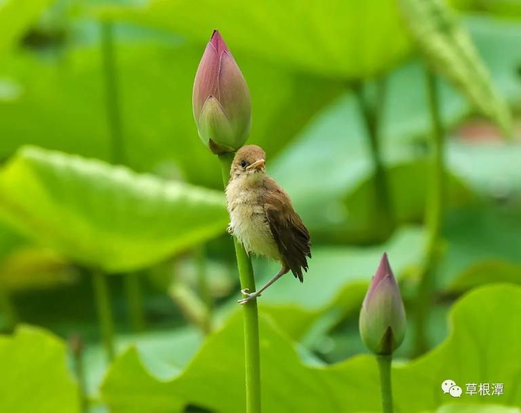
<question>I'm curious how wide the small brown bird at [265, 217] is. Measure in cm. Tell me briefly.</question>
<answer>That'd be about 4.5 cm.</answer>
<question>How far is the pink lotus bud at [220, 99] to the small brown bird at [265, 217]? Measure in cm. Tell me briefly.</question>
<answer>I get 8.9 cm.</answer>
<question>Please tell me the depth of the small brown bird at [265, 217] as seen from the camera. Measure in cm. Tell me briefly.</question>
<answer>About 86.6 cm from the camera.</answer>
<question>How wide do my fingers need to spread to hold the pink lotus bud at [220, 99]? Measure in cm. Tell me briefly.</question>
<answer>Around 3.6 cm, I'd say.</answer>
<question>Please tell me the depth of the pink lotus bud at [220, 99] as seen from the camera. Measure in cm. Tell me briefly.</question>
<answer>Looks like 82.7 cm.</answer>
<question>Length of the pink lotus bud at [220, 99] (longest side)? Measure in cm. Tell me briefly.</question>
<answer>Around 7.6 cm long.</answer>
